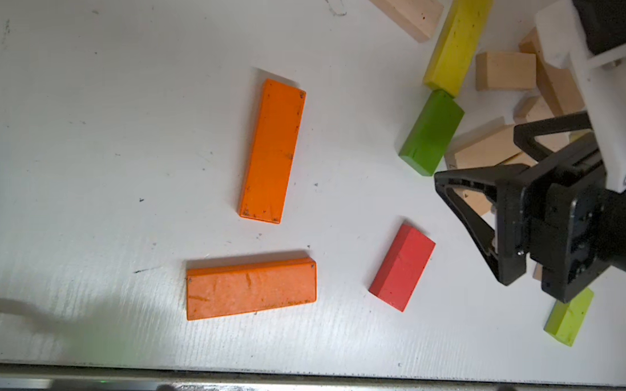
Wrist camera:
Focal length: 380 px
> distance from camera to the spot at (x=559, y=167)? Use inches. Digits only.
7.3
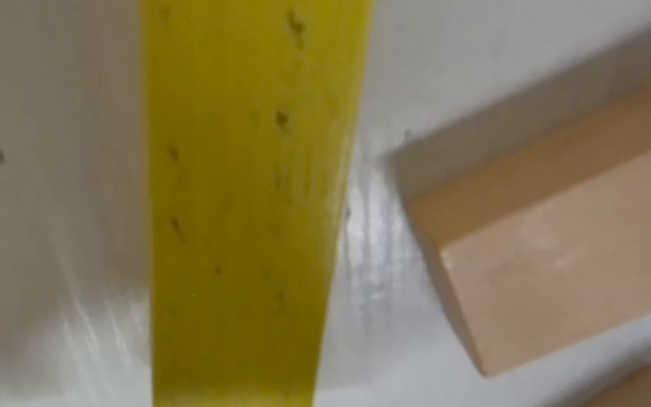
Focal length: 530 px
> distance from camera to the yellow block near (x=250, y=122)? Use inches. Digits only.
2.7
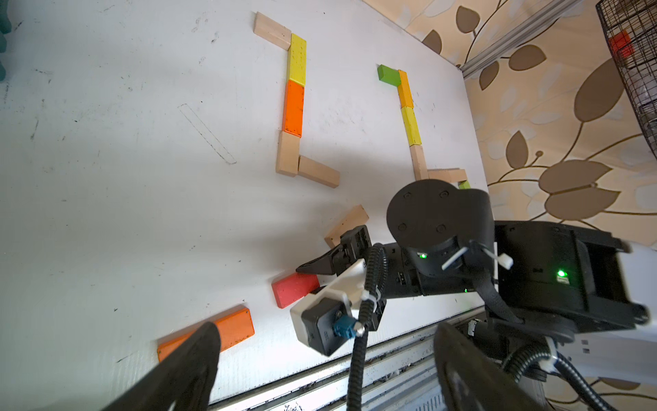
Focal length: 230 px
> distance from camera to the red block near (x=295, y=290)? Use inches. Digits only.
11.8
